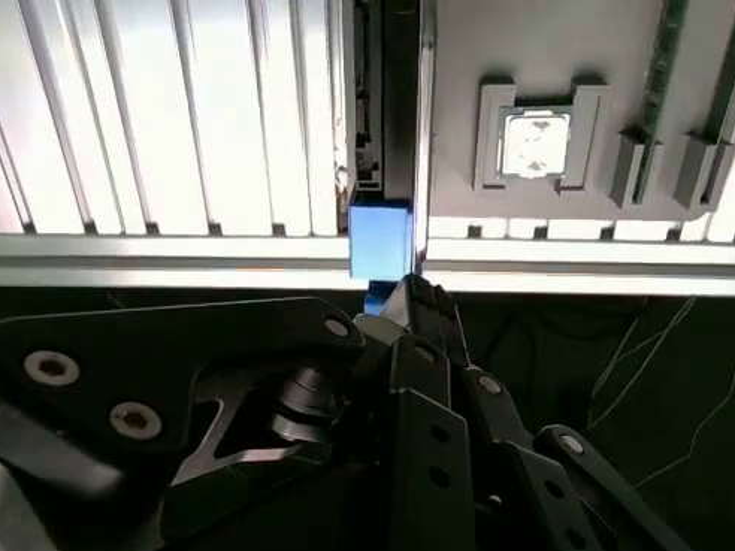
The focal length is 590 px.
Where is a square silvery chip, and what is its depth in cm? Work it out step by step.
Pixel: (534, 133)
Edge pixels: (530, 179), (538, 109)
Size in the image = sqrt((538 - 530)**2 + (179 - 109)**2) = 70 px
True size ~ 3.5 cm
Depth = focal length * true size / size in the image = 590 * 3.5 / 70 = 29.5 cm
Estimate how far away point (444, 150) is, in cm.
32.3
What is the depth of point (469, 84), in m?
0.304
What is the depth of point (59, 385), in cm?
7.1
